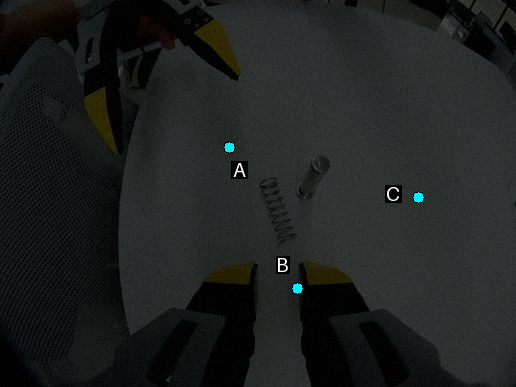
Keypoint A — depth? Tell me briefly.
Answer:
0.188 m.
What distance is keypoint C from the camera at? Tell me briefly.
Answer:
0.164 m from the camera.
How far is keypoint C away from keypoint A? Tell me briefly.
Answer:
I'd say 0.195 m.
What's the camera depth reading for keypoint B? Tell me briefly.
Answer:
0.151 m.
